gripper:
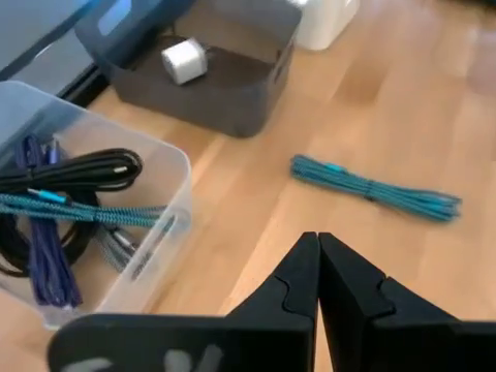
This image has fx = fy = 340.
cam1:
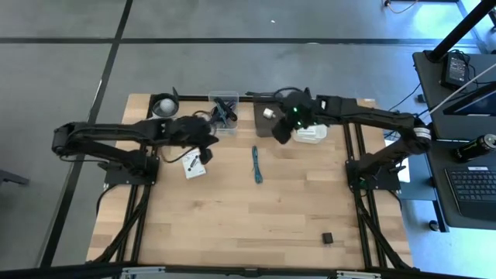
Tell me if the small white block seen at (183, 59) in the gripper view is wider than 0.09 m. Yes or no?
No
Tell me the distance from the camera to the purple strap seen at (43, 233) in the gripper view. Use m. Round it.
0.25
